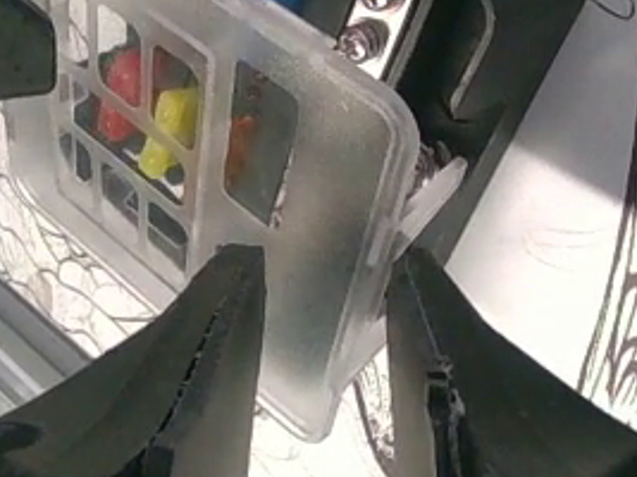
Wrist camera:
Q1. Compute the depth of pixel (604, 156) in camera coordinates. No need to be exact.
A1. 16 cm

Q2. Straight-line distance, pixel (356, 56) to pixel (409, 60)? No need to be exact.
A2. 1 cm

Q3. Which one is deeper in the image, pixel (416, 373) or pixel (526, 13)?
A3. Pixel (526, 13)

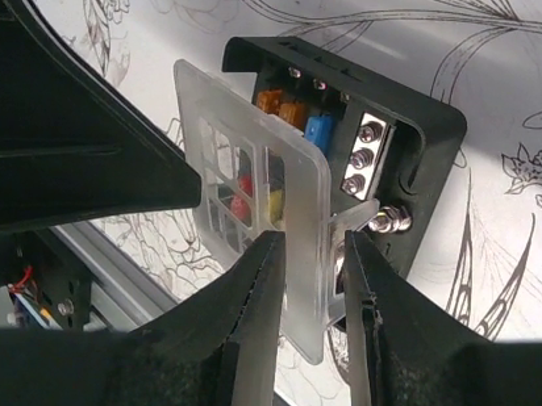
Q4. Compute the depth of pixel (526, 293) in camera coordinates. No need to be exact.
A4. 17 cm

Q5. Straight-line distance, pixel (149, 314) to pixel (62, 125)? No need to be exact.
A5. 21 cm

Q6. Which one is deeper in the image, pixel (149, 314) or pixel (457, 19)?
A6. Pixel (149, 314)

